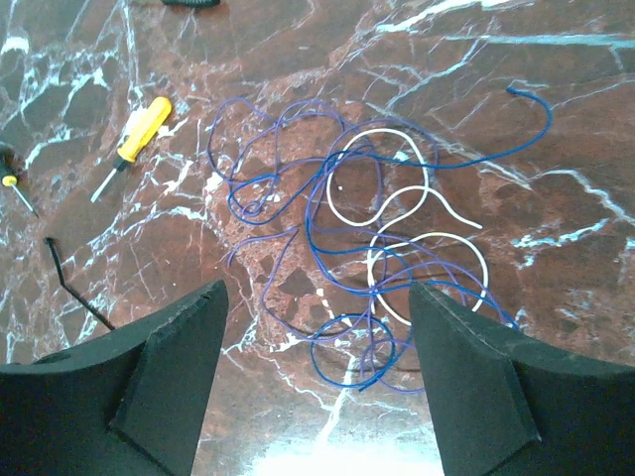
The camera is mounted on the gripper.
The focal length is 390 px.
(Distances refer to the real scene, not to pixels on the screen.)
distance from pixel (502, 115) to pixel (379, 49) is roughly 113 mm
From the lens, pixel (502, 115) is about 269 mm away.
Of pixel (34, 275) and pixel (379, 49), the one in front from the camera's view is pixel (379, 49).
